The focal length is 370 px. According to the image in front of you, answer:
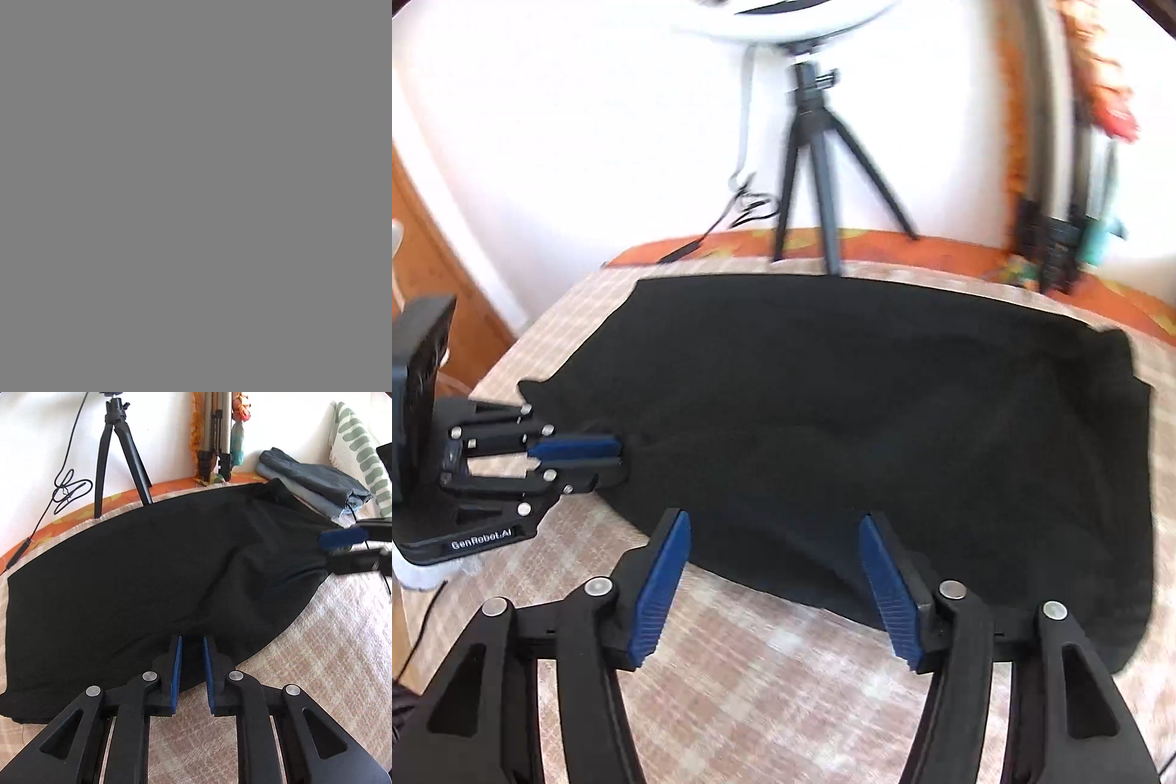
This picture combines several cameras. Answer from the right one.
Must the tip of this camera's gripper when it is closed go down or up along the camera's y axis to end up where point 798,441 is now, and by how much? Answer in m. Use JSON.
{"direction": "up", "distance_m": 0.021}

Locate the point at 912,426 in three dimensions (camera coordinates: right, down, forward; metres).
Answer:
(0.062, 0.016, 0.170)

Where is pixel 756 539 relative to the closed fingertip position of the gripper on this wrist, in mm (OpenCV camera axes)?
(-8, 18, 24)

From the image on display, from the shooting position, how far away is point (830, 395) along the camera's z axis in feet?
0.65

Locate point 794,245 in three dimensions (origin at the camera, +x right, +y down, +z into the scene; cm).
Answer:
(1.1, -14.1, 34.1)

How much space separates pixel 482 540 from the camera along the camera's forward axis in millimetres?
110

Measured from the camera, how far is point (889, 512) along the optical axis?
5.72 inches

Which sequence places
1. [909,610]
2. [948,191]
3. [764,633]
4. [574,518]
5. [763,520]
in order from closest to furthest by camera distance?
[909,610] < [764,633] < [763,520] < [574,518] < [948,191]

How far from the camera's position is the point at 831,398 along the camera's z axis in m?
0.20

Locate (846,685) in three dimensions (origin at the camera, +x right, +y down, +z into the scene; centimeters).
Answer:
(2.5, 11.0, 10.7)

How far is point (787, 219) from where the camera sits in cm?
32.4

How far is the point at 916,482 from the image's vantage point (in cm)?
15.1

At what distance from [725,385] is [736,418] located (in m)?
0.03

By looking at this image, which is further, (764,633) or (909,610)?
(764,633)

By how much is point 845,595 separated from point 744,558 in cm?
4.7

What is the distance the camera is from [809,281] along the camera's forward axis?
27.4cm

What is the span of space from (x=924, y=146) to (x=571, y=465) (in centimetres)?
38.5

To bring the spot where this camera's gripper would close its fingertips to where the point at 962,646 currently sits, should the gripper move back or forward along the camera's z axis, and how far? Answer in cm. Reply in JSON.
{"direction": "back", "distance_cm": 7.3}

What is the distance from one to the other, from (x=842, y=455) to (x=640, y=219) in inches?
23.44

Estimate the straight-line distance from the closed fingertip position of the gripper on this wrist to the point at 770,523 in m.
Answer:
0.03

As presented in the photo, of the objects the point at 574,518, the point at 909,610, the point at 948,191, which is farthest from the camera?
the point at 948,191

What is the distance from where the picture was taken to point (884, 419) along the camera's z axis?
17.8 cm

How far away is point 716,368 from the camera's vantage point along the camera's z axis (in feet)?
0.79

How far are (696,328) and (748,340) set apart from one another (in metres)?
0.05

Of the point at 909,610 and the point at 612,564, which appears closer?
the point at 909,610

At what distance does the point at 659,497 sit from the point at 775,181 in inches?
15.29
